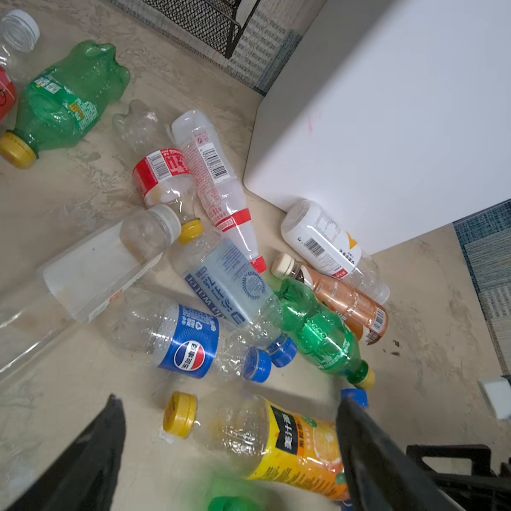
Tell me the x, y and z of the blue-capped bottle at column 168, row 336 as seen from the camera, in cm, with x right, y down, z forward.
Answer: (-5.4, 6.8, 23.6)
